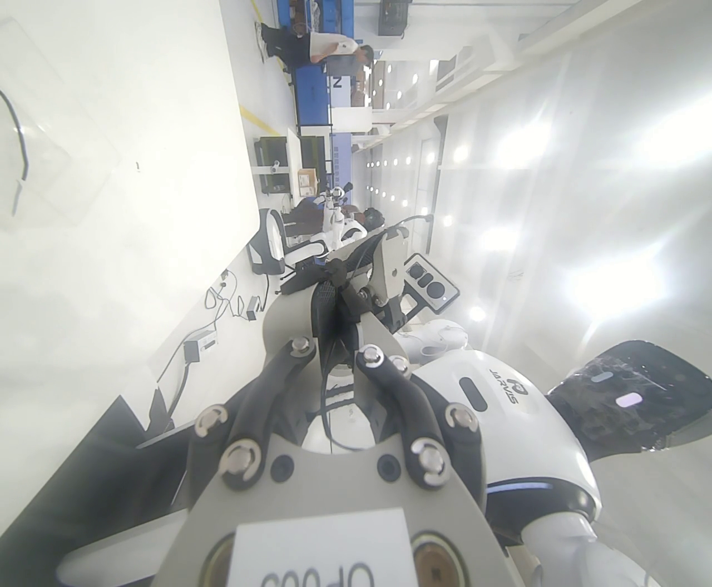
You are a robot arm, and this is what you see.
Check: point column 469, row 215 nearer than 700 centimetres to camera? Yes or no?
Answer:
yes
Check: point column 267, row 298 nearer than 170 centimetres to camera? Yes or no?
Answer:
no
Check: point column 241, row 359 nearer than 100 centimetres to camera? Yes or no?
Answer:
no
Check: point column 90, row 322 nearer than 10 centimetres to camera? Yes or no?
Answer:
no
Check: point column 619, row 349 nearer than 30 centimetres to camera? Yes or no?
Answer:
no
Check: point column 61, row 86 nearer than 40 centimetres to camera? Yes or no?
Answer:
yes
